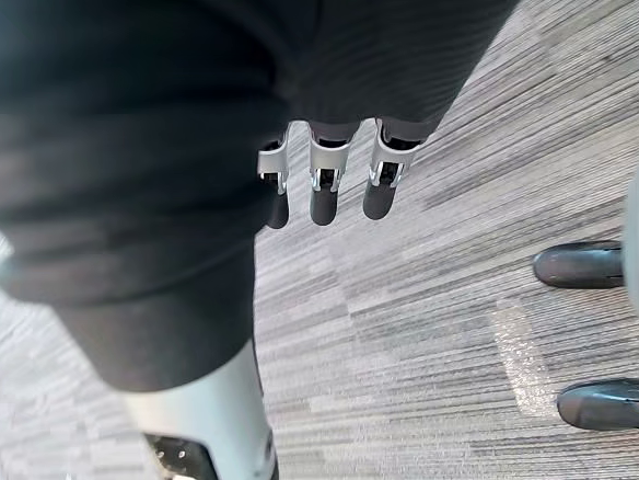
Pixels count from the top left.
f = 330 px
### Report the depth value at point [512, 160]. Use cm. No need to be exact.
Point [512, 160] has a depth from the camera of 55 cm.

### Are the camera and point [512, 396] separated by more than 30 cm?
Yes

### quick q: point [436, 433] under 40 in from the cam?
Yes

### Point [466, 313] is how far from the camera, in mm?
Seen from the camera, point [466, 313] lies at a depth of 586 mm.

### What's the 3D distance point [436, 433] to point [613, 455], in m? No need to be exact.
In the real scene, point [436, 433] and point [613, 455] are separated by 0.25 m, point to point.

